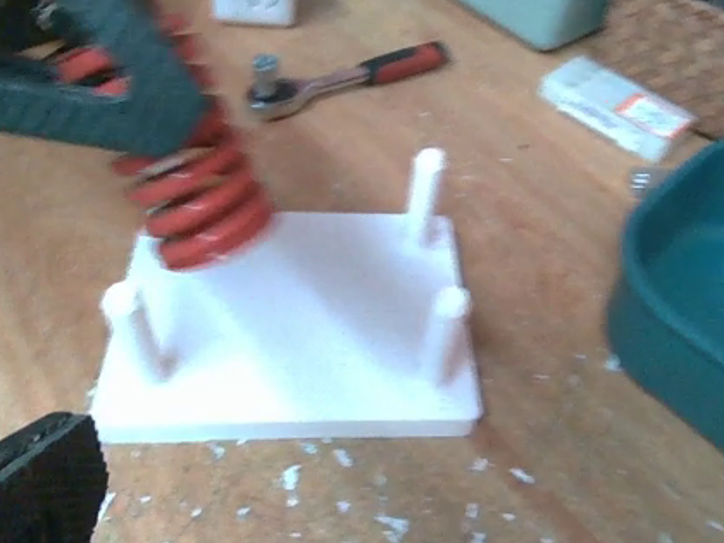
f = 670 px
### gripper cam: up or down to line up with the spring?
Up

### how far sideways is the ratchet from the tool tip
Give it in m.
0.051 m left

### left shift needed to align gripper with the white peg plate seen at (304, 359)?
Yep

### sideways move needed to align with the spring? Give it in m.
0.047 m left

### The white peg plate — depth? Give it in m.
0.294 m

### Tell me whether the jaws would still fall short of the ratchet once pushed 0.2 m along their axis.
Yep

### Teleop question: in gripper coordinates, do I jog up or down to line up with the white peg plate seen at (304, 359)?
Down

